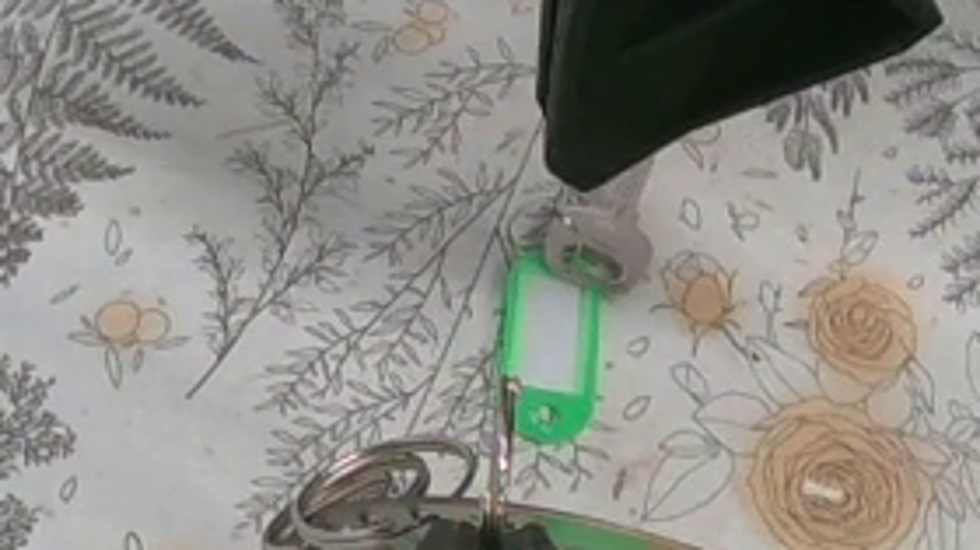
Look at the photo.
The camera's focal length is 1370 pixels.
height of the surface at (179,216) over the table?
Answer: 0.0 centimeters
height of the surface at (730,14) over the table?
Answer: 9.5 centimeters
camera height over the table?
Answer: 27.5 centimeters
